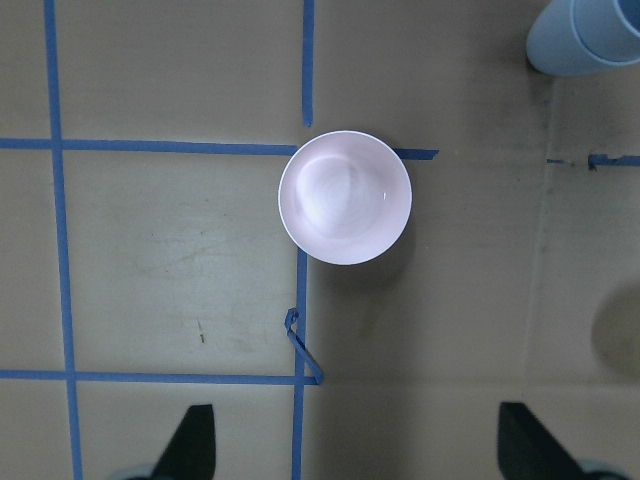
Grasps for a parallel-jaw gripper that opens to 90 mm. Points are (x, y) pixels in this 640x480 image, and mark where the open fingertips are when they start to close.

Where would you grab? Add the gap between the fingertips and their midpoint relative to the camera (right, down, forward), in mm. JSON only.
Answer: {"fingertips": [[361, 185], [407, 157]], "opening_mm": 51, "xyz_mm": [57, -64, 436]}

